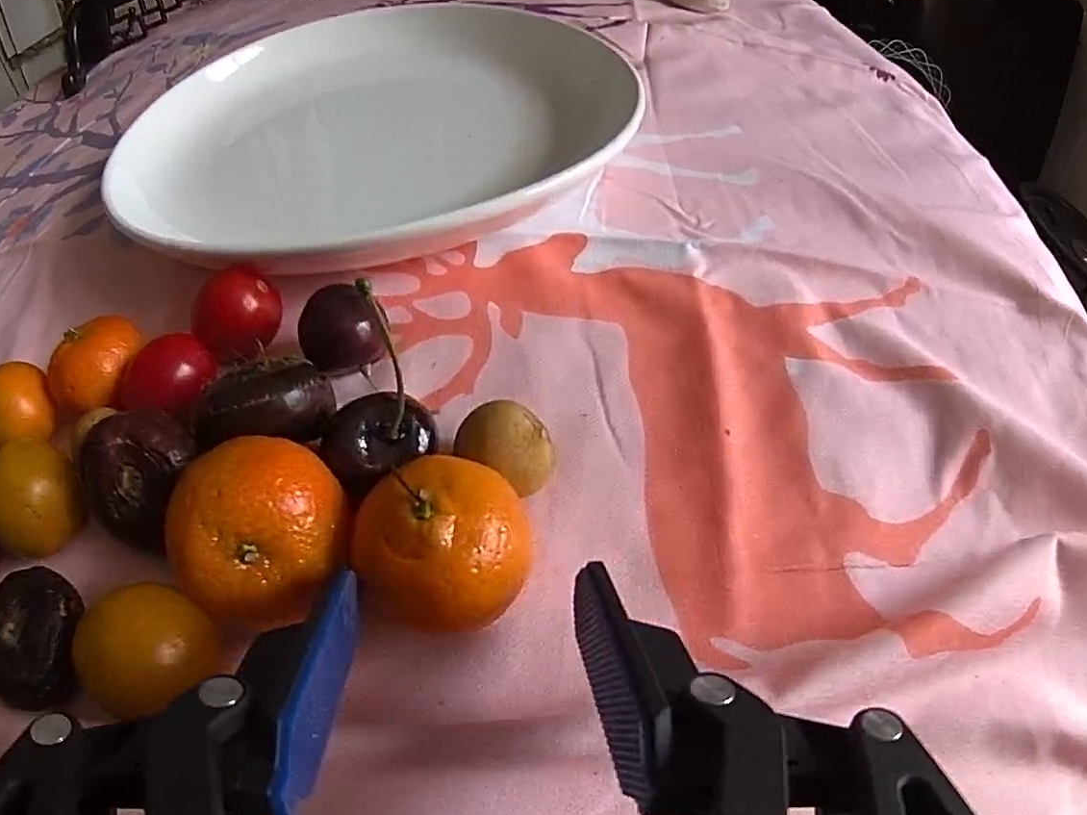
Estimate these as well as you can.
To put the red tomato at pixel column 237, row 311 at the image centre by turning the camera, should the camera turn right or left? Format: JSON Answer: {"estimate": "left"}
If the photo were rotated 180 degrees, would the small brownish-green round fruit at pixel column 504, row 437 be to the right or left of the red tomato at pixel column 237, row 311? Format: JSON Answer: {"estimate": "left"}
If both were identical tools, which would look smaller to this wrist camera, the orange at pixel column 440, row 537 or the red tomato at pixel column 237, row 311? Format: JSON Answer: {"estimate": "the red tomato"}
